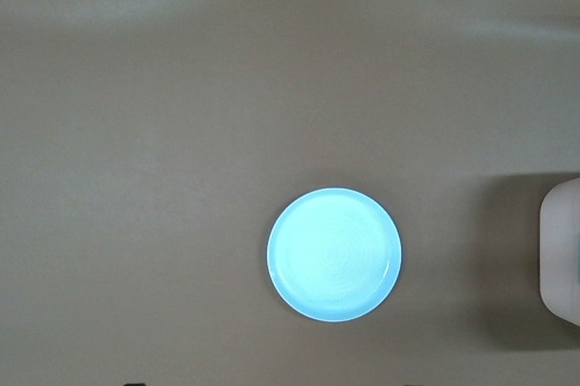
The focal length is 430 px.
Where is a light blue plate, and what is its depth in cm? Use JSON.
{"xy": [334, 241], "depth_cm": 61.1}
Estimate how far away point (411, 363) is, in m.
0.631
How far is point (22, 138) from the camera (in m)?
0.598
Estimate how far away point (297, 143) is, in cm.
60.9
